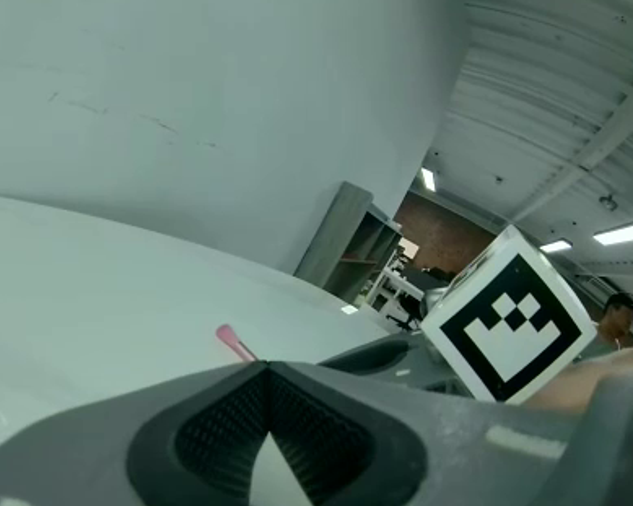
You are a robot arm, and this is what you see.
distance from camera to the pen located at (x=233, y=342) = 24 cm
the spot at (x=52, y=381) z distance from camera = 9 cm
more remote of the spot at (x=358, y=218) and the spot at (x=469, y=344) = the spot at (x=358, y=218)
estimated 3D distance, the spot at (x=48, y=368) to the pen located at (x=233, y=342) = 17 cm
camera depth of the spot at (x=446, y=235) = 471 cm
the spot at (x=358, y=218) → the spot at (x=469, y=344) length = 81 cm
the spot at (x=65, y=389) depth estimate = 10 cm
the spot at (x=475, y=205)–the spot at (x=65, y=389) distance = 555 cm
